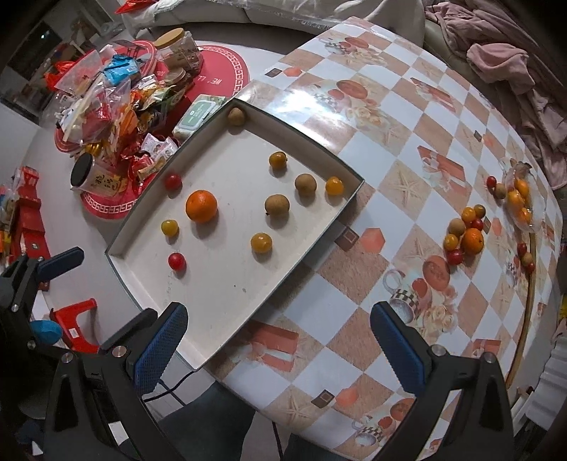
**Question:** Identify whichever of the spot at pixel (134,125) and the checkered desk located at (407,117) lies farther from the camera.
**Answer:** The spot at pixel (134,125).

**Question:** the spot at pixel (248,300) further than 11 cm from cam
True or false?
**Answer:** true

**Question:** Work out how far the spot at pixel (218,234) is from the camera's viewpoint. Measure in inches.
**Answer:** Approximately 10.0 in.

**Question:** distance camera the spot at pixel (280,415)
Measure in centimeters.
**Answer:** Maybe 22.0 cm.

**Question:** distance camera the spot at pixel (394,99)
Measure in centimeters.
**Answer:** Estimated at 26.0 cm.

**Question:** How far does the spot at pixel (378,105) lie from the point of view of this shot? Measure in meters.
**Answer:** About 0.262 m.

